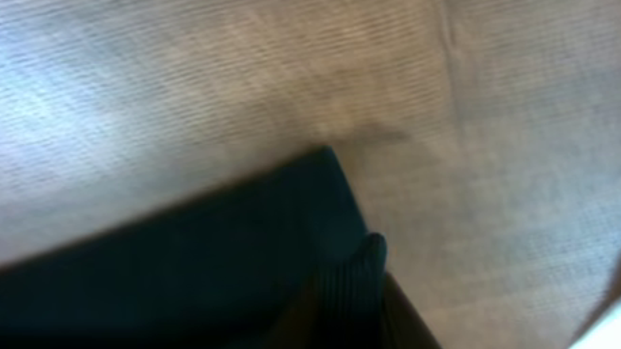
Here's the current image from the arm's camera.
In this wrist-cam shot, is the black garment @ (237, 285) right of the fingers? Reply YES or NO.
NO
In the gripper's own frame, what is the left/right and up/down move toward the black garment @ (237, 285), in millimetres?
left 43 mm, down 52 mm
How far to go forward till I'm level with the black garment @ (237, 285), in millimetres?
~54 mm
